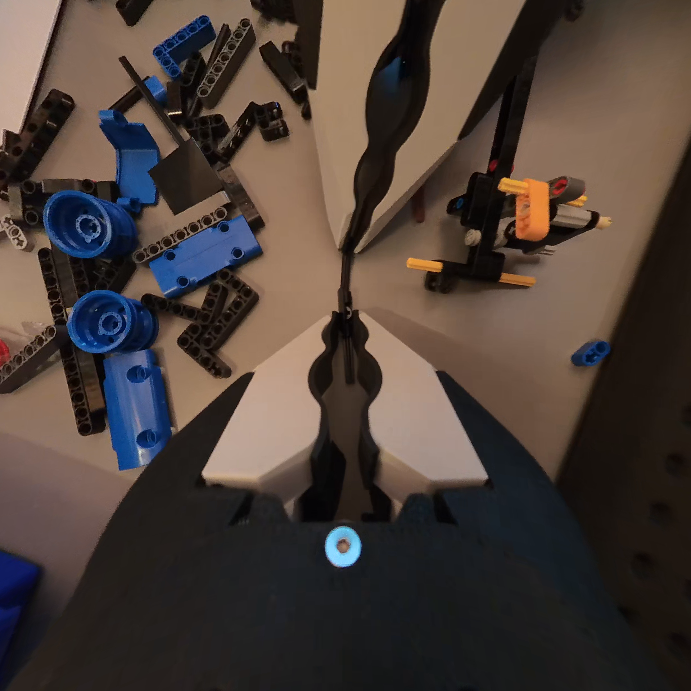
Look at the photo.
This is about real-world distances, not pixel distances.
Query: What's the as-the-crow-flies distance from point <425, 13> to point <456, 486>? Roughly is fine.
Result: 14 centimeters
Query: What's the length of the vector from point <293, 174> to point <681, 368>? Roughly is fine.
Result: 21 centimeters
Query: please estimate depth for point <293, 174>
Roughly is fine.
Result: 17 centimeters
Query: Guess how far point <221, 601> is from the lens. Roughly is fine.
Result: 4 centimeters
